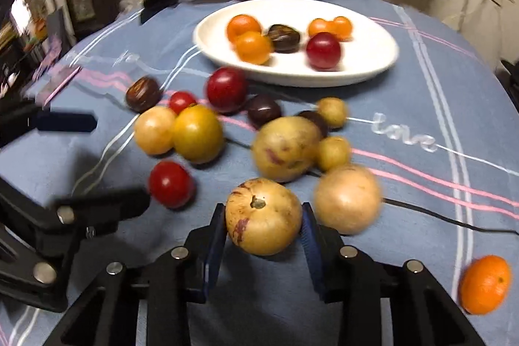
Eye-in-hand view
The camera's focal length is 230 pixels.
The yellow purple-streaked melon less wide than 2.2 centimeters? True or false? False.
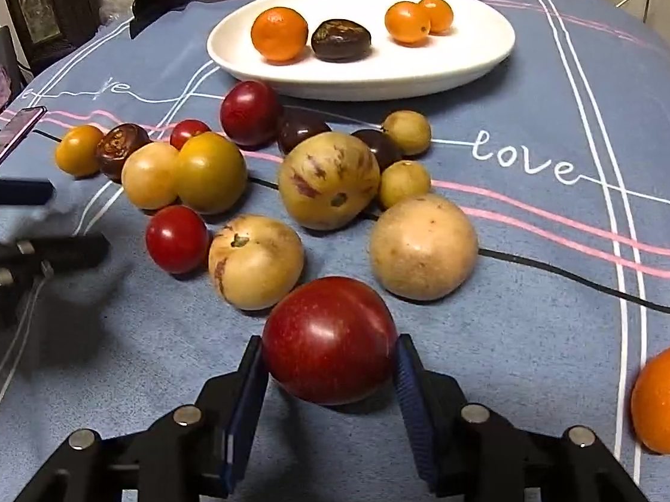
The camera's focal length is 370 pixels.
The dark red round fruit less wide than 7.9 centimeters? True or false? True.
